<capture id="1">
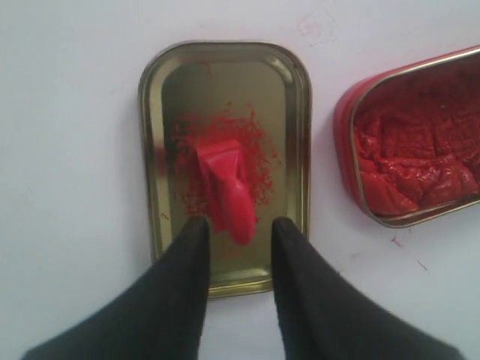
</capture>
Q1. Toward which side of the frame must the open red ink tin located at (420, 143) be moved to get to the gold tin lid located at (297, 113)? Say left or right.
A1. left

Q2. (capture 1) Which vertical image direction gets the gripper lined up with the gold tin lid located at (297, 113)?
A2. up

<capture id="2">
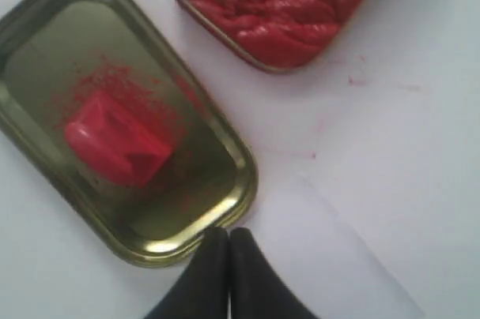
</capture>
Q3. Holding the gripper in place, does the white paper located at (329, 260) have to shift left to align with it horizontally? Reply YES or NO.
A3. YES

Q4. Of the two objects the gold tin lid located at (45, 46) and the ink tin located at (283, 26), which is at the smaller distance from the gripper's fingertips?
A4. ink tin

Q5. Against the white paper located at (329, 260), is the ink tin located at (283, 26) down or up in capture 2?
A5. up

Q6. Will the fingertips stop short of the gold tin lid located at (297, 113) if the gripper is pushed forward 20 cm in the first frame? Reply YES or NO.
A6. NO

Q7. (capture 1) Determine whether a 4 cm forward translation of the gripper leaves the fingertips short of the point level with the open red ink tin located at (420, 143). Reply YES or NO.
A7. YES

